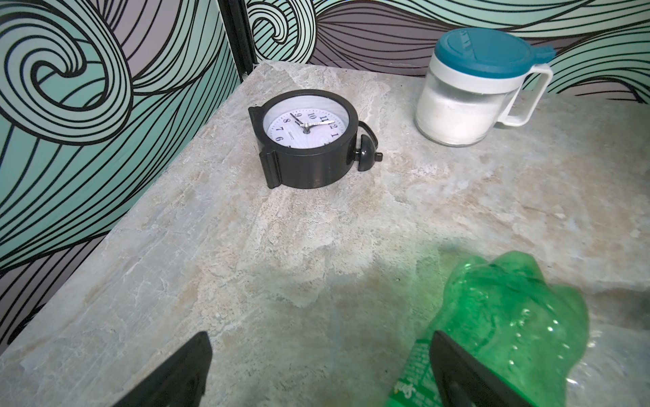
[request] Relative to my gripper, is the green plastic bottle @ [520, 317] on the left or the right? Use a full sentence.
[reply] The green plastic bottle @ [520, 317] is positioned to the gripper's right.
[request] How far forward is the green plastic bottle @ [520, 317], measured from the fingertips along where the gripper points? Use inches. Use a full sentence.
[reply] Measured along the approach axis, the fingertips are short of the green plastic bottle @ [520, 317] by 0.5 in.
